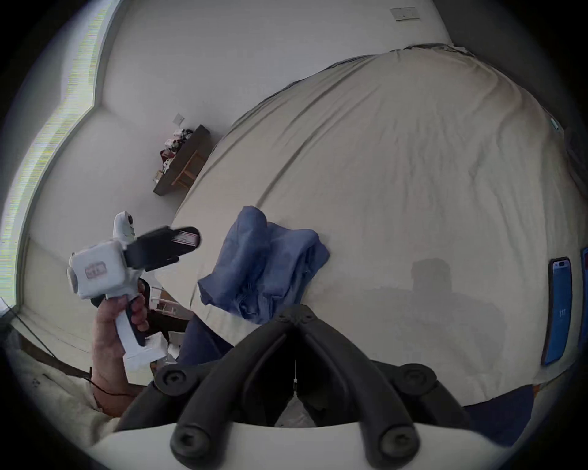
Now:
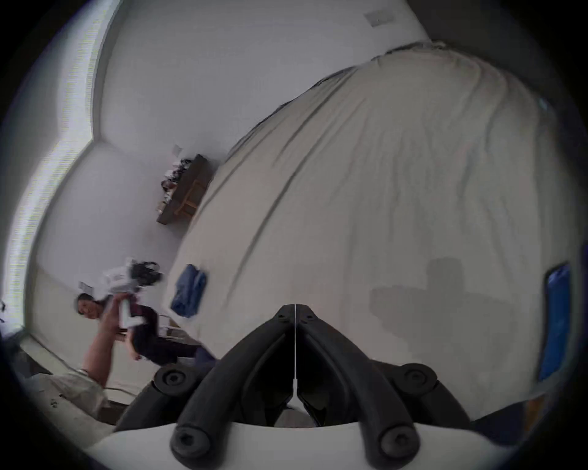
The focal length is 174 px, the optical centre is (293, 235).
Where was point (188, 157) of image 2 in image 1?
[190, 127]
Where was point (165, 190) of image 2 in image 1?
[164, 159]
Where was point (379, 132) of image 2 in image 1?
[394, 114]
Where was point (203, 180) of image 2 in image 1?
[204, 152]
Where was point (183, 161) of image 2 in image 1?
[184, 130]
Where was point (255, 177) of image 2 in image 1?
[259, 147]
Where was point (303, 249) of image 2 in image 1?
[306, 218]
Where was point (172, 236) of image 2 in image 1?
[167, 207]
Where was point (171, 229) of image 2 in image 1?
[166, 200]
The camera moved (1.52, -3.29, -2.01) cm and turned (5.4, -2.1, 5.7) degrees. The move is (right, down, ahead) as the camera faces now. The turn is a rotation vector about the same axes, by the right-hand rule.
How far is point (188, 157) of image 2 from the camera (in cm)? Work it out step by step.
In image 1: (190, 127)
Lens distortion: too large to triangulate
Depth by eye ≈ 163.0 cm
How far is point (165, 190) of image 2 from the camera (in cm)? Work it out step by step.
In image 1: (164, 159)
Lens distortion: too large to triangulate
Depth by eye ≈ 148.6 cm
